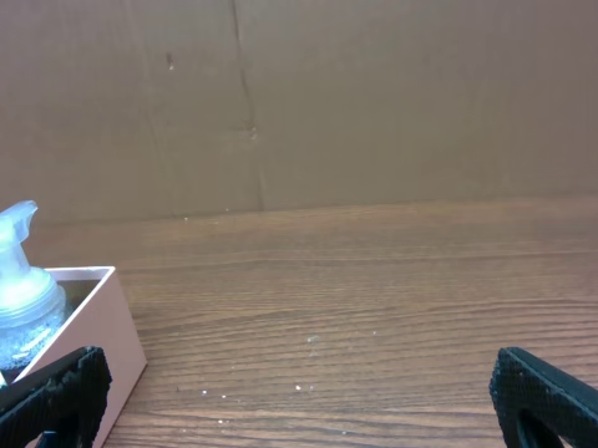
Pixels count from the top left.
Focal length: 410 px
Prompt: Tell me which way, left or right, the TCP should go for the bottle near (25,306).
Response: left

Prompt: Quick one: depth of the bottle near (25,306)?
Response: 247 mm

